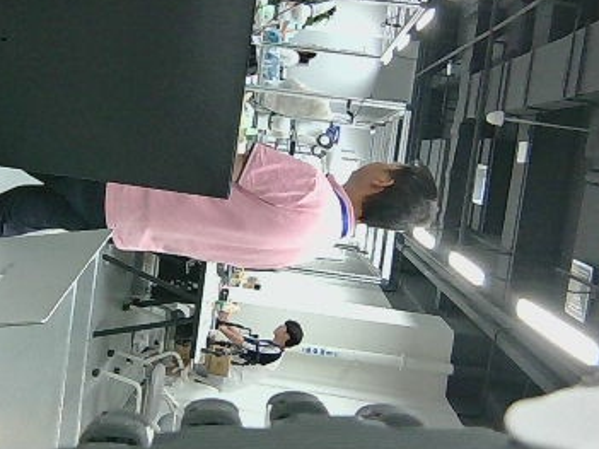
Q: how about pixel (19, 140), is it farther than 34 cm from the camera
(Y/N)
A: Y
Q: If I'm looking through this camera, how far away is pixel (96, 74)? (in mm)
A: 784 mm
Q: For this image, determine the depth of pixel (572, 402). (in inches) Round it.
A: 4 in
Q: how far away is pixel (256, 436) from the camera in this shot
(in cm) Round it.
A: 11 cm
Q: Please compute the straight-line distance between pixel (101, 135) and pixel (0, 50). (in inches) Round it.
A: 5 in
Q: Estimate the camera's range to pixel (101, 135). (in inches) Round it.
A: 31 in
